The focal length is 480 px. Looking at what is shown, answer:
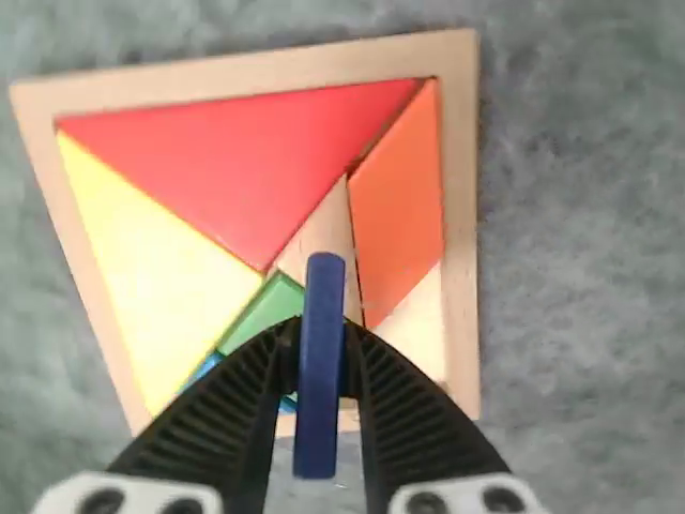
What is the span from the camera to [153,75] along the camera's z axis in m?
0.13

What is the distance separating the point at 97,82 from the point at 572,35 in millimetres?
125

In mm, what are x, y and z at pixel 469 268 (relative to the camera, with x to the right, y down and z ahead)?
(40, 5, 145)

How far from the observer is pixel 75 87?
131mm

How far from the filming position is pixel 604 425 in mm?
173

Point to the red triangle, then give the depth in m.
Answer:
[246,162], 0.135 m

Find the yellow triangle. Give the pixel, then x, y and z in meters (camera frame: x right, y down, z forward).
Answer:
(151, 277), at (-0.058, 0.008, 0.151)

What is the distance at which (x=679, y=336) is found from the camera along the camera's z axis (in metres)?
0.16

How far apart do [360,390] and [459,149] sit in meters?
0.07

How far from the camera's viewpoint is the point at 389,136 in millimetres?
130

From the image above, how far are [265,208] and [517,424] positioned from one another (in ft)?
0.39

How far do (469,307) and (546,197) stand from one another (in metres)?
0.04

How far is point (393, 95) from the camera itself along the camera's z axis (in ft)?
0.41

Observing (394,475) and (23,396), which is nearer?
(394,475)

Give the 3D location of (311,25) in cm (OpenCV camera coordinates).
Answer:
(-0.7, -6.0, 12.9)

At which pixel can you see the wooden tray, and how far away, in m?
(461, 162), 0.133 m

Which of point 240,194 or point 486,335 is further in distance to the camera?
point 486,335

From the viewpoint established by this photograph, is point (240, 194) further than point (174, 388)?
No

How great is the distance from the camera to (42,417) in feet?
0.62

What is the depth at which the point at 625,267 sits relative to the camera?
0.15m
